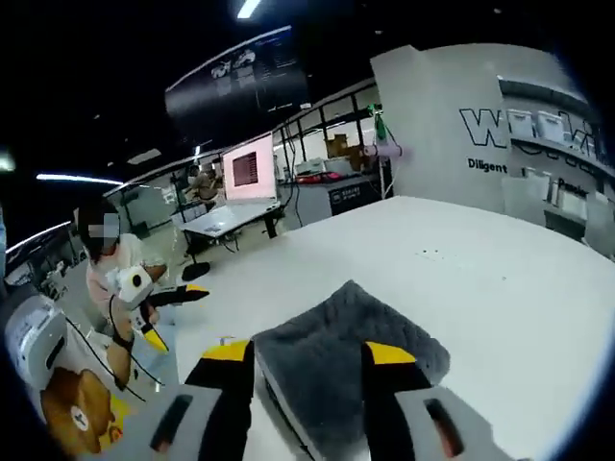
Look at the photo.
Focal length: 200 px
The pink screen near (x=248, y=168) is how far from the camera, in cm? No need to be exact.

Close to 68 centimetres.

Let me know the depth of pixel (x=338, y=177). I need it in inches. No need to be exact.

About 92 inches.

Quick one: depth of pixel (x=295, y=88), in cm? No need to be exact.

Approximately 47 centimetres.

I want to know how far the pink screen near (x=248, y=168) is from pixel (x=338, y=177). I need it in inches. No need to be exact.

Close to 73 inches.

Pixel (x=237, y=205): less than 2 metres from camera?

Yes

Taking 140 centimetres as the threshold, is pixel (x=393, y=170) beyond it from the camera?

Yes

